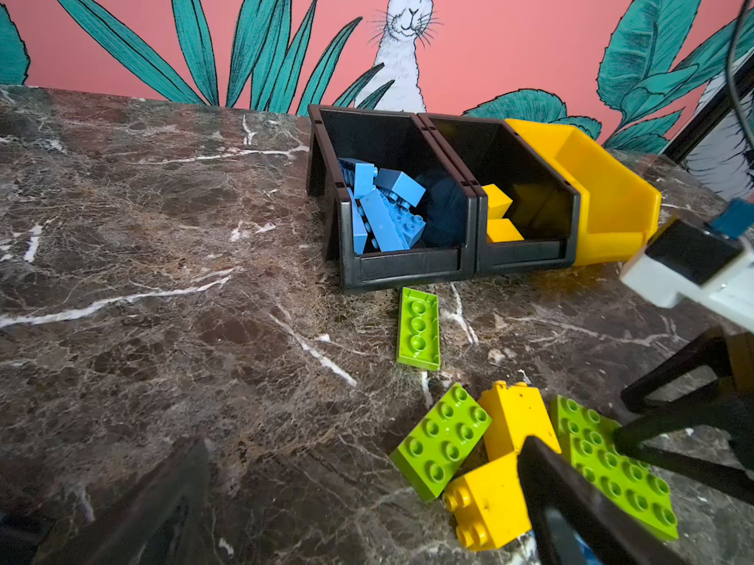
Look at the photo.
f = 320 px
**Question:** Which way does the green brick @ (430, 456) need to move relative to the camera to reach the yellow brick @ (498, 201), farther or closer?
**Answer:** farther

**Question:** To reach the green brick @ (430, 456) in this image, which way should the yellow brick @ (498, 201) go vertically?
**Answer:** down

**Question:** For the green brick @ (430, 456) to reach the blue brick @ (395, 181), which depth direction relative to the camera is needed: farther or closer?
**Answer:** farther

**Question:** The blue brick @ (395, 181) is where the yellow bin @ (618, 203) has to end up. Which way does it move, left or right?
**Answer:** left

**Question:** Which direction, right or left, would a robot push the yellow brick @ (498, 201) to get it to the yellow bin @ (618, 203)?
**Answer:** right

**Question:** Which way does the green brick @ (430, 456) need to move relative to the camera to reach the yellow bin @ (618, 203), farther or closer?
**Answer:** farther

